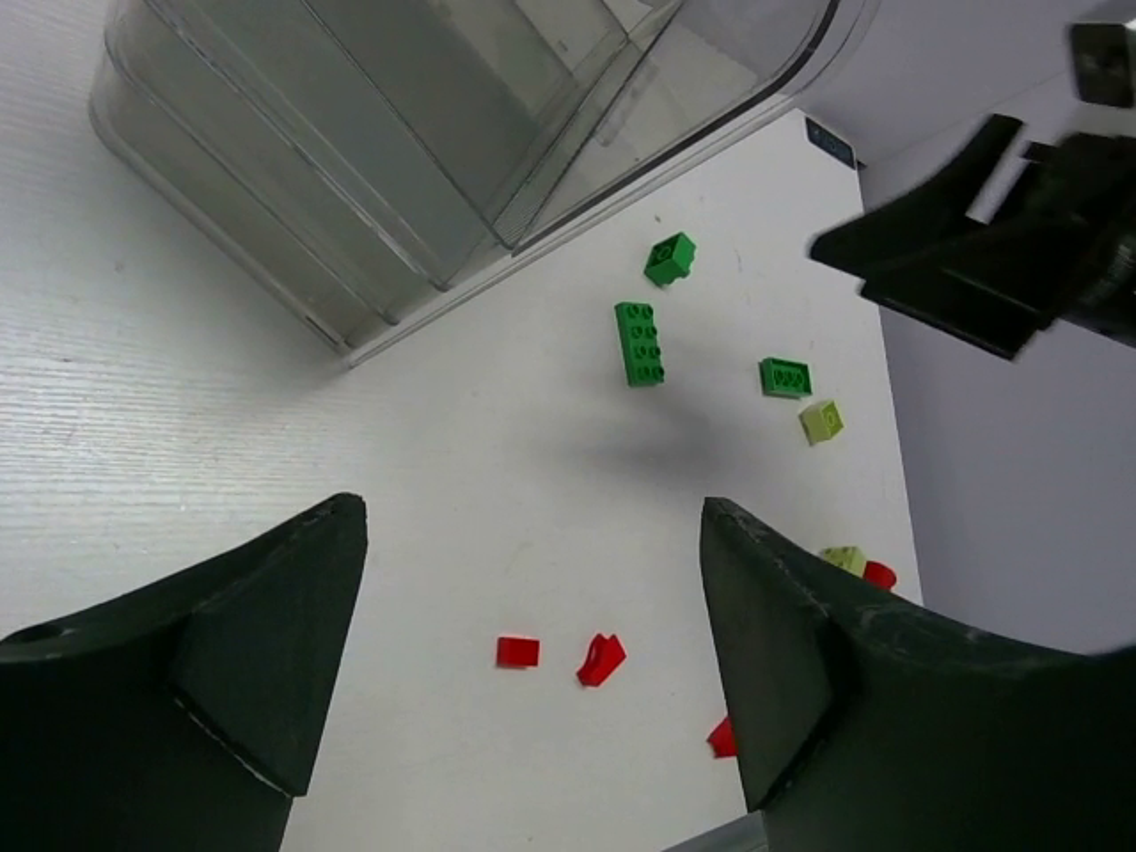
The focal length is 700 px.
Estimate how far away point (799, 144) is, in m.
0.78
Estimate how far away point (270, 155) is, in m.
0.28
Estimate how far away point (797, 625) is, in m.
0.09
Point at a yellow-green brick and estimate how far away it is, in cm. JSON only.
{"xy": [822, 421], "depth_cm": 66.1}
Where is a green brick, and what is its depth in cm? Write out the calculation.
Position in the image: (632, 318)
Edge pixels: (633, 304), (647, 385)
Size in the image = √((647 − 633)² + (385 − 304)²) = 82 px
True size ≈ 6.3 cm
Depth = focal length × true size ÷ size in the image = 700 × 6.3 ÷ 82 = 53.8 cm
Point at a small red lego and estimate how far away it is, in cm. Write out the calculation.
Position in the image: (606, 652)
Edge pixels: (578, 679), (618, 639)
Size in the image = √((618 − 578)² + (679 − 639)²) = 57 px
True size ≈ 3.7 cm
Depth = focal length × true size ÷ size in the image = 700 × 3.7 ÷ 57 = 45.4 cm
